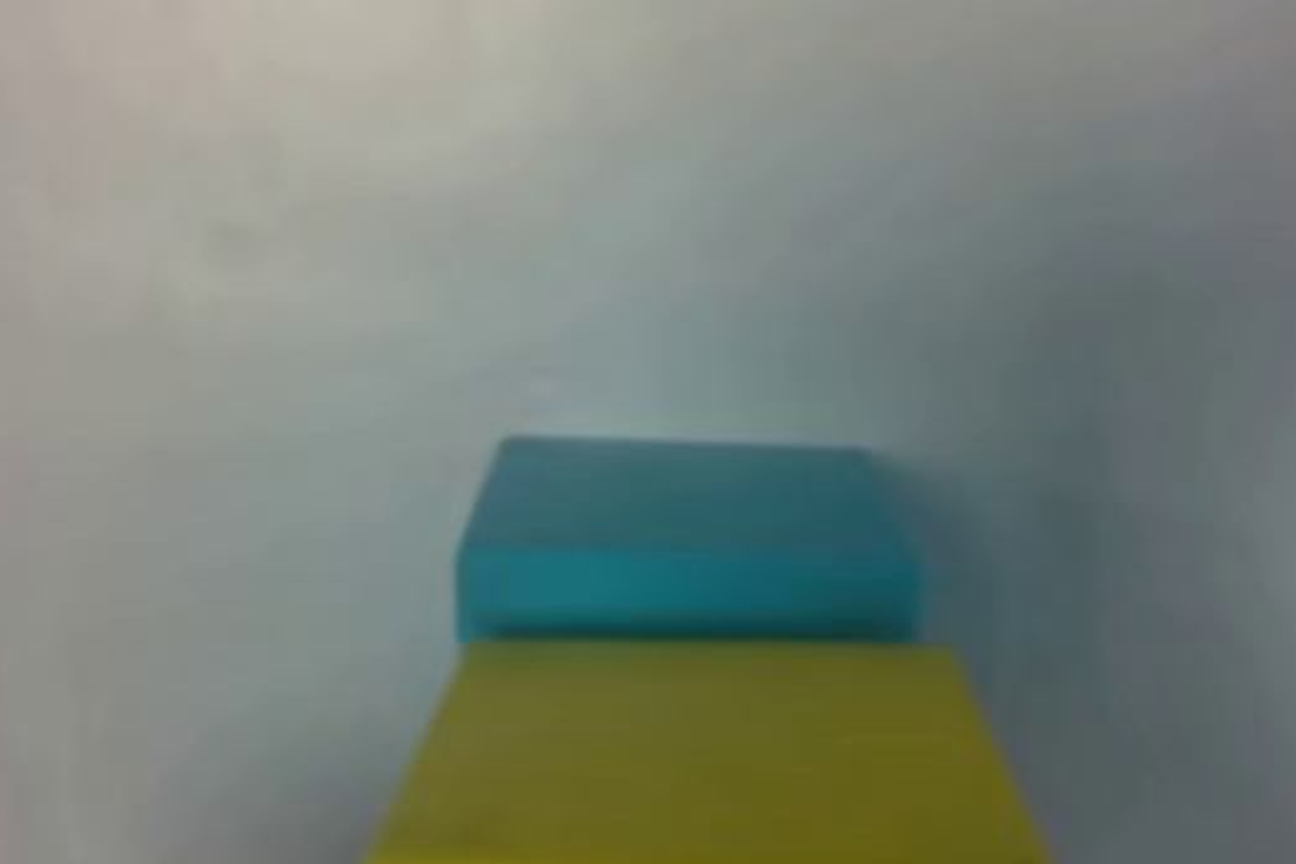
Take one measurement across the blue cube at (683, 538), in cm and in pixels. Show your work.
Physical span ≈ 4.1 cm
Edges: (465, 538), (907, 538)
Apparent span = 907 - 465 = 442 px
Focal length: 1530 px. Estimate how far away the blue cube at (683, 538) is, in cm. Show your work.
Depth = focal length · physical span / apparent span = 1530 · 4.1 / 442 = 14.2 cm
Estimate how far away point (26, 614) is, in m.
0.172
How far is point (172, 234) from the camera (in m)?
0.160
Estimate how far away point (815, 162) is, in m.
0.160
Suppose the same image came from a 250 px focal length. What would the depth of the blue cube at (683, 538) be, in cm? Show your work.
Depth = focal length · physical span / apparent span = 250 · 4.1 / 442 = 2.3 cm
